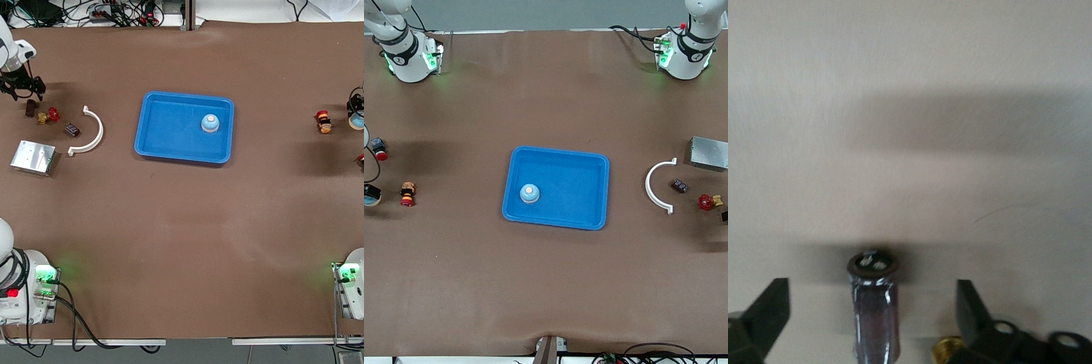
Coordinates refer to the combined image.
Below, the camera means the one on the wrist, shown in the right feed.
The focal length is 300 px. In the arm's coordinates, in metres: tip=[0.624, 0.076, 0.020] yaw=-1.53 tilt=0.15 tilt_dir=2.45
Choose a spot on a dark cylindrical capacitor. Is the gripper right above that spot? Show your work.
Dark cylindrical capacitor: at (872, 308)
Spot straight below the gripper: (872, 296)
Gap right in the picture ≈ 0.001 m
Gap up in the picture ≈ -0.004 m
Picture right, in the arm's axes = (cos(yaw), sin(yaw)) = (cos(-1.53), sin(-1.53)) = (0.041, -0.999)
Picture up, in the arm's axes = (-sin(yaw), cos(yaw)) = (0.999, 0.041)
Move = gap right × picture right + gap up × picture up = 0.001 × (0.041, -0.999) + (-0.004) × (0.999, 0.041) = (-0.004, -0.001) m
Goal = tip + move = (0.624, 0.076) + (-0.004, -0.001) = (0.620, 0.075) m
Distance to move = √((-0.004)² + (-0.001)²) = 0.004 m
Lined up (within 0.02 m)? 0.004 < 0.02, so yes
